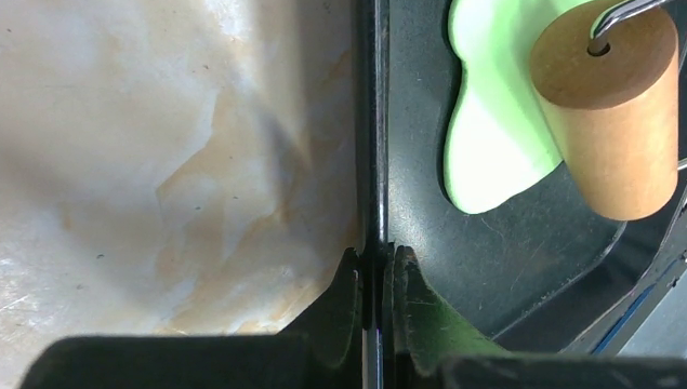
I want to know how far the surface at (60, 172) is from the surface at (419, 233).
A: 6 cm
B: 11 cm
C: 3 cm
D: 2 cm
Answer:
B
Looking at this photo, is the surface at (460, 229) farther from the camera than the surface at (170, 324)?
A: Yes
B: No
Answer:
A
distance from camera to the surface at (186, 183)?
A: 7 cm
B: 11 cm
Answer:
B
